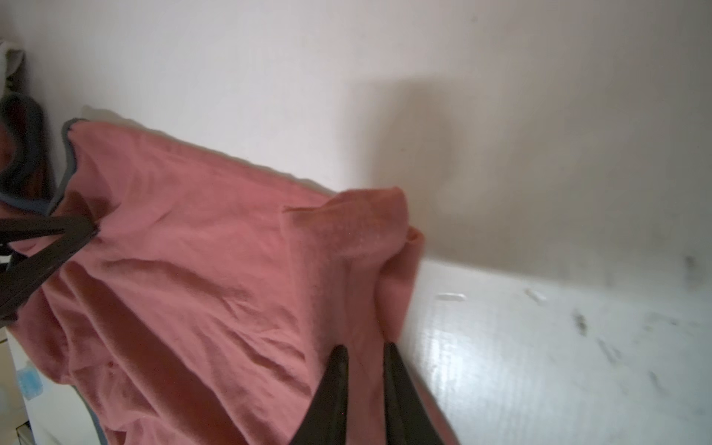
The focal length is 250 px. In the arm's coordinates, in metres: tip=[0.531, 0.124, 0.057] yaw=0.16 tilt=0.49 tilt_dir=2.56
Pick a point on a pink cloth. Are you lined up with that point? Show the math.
Pink cloth: pixel (191, 320)
Going straight down, the gripper lands at: (386, 312)
Gap right in the picture ≈ -0.165 m
Gap up in the picture ≈ -0.041 m
Picture right, in the arm's axes = (cos(yaw), sin(yaw)) = (cos(0.16), sin(0.16)) = (0.987, 0.159)
Picture up, in the arm's axes = (-sin(yaw), cos(yaw)) = (-0.159, 0.987)
Move = gap right × picture right + gap up × picture up = -0.165 × (0.987, 0.159) + (-0.041) × (-0.159, 0.987) = (-0.156, -0.067) m
New position = tip + move = (0.531, 0.124) + (-0.156, -0.067) = (0.375, 0.057) m
Length of the move = √((-0.156)² + (-0.067)²) = 0.170 m
Lined up (within 0.02 m)? 0.170 ≥ 0.02, so no
